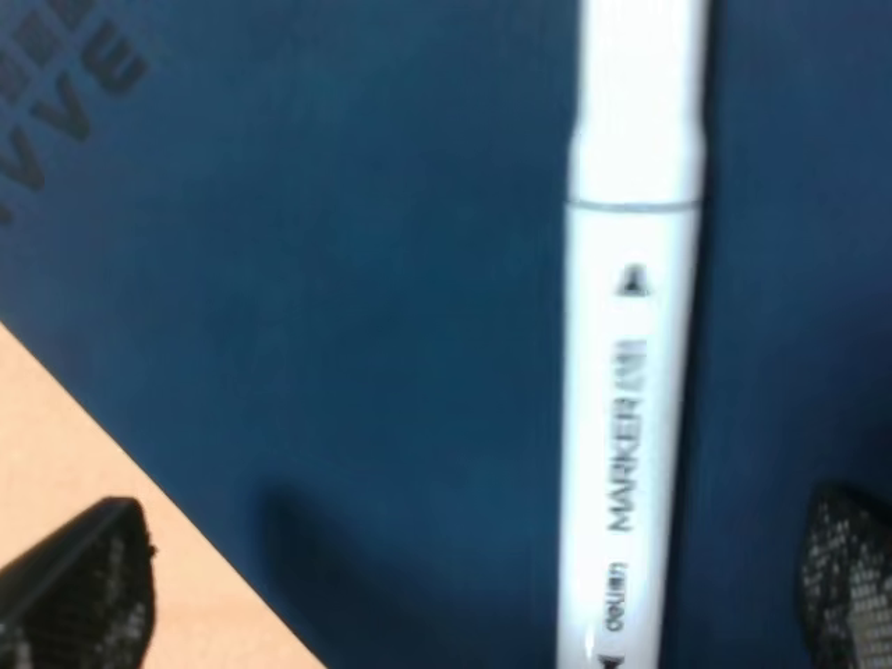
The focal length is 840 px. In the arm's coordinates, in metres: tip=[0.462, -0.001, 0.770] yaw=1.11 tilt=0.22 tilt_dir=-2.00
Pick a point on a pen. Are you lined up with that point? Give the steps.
Pen: pixel (634, 404)
Spot straight below the gripper: (500, 471)
Offset right in the picture ≈ 0.021 m
Offset up in the picture ≈ 0.021 m
Picture right, in the arm's axes = (cos(yaw), sin(yaw)) = (cos(1.11), sin(1.11)) = (0.445, 0.896)
Picture up, in the arm's axes = (-sin(yaw), cos(yaw)) = (-0.896, 0.445)
Move = offset right × picture right + offset up × picture up = 0.021 × (0.445, 0.896) + 0.021 × (-0.896, 0.445) = (-0.009, 0.028) m
Target = tip + move = (0.462, -0.001) + (-0.009, 0.028) = (0.453, 0.027) m
Length of the move = √((-0.009)² + 0.028²) = 0.029 m
Lined up (within 0.02 m)? 0.029 ≥ 0.02, so no
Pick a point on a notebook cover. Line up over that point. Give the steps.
Notebook cover: pixel (350, 308)
Spot straight below the gripper: (500, 471)
Offset right in the picture ≈ -0.025 m
Offset up in the picture ≈ 0.026 m
Picture right, in the arm's axes = (cos(yaw), sin(yaw)) = (cos(1.11), sin(1.11)) = (0.445, 0.896)
Picture up, in the arm's axes = (-sin(yaw), cos(yaw)) = (-0.896, 0.445)
Move = offset right × picture right + offset up × picture up = -0.025 × (0.445, 0.896) + 0.026 × (-0.896, 0.445) = (-0.034, -0.011) m
Target = tip + move = (0.462, -0.001) + (-0.034, -0.011) = (0.428, -0.012) m
Length of the move = √((-0.034)² + (-0.011)²) = 0.036 m
Lined up to begin with (within 0.02 m)? 0.036 ≥ 0.02, so no
